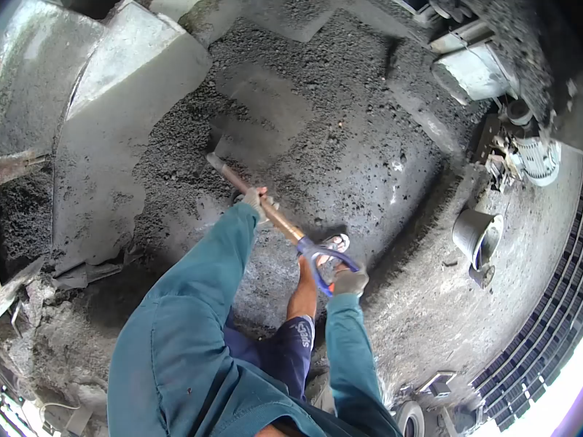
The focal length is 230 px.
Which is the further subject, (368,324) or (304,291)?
(368,324)

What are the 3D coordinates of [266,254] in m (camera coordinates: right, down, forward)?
(-0.126, 0.179, 1.113)

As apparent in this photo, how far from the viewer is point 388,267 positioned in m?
1.040

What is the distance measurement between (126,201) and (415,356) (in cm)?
201.1

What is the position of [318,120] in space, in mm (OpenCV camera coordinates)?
(125, -433, 920)

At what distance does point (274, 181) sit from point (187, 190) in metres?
0.420

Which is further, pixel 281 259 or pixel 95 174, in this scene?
pixel 281 259

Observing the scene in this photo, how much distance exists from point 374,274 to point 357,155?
61.8 centimetres

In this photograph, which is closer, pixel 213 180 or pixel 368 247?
pixel 213 180

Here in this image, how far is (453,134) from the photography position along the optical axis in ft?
2.683

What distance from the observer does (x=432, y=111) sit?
79.4 cm

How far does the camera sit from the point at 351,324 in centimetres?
45.7

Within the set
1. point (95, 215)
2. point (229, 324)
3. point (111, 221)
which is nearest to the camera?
point (95, 215)

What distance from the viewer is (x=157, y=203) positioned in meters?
0.989

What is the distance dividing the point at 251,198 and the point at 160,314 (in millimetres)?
509

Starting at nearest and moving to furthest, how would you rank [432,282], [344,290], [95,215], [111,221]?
1. [344,290]
2. [95,215]
3. [111,221]
4. [432,282]

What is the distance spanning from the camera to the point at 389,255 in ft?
3.488

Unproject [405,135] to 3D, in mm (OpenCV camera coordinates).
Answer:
(563, -407, 950)

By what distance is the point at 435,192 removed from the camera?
982mm

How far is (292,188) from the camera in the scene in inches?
40.45

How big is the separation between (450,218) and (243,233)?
95.6cm

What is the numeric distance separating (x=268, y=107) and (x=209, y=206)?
54.3 cm

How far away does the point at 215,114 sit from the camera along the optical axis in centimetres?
89.2
